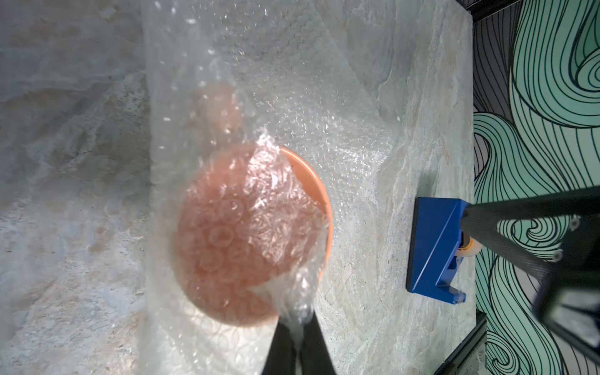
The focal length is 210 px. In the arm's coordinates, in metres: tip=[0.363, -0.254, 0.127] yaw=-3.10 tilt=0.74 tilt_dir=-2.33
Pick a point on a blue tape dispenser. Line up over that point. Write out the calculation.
Blue tape dispenser: at (435, 250)
Where the gripper would land: (227, 251)
Error right in the picture ≈ 0.318 m
Error up in the picture ≈ -0.036 m
Picture right, in the arm's axes = (cos(yaw), sin(yaw)) = (cos(-3.10), sin(-3.10)) = (-0.999, -0.042)
Picture up, in the arm's axes = (-sin(yaw), cos(yaw)) = (0.042, -0.999)
Move = error right × picture right + error up × picture up = 0.318 × (-0.999, -0.042) + (-0.036) × (0.042, -0.999) = (-0.319, 0.023) m
Goal = tip + move = (0.363, -0.254) + (-0.319, 0.023) = (0.044, -0.231) m
Distance to move = √((-0.319)² + 0.023²) = 0.320 m
Lined up already (within 0.02 m)? 0.320 ≥ 0.02, so no
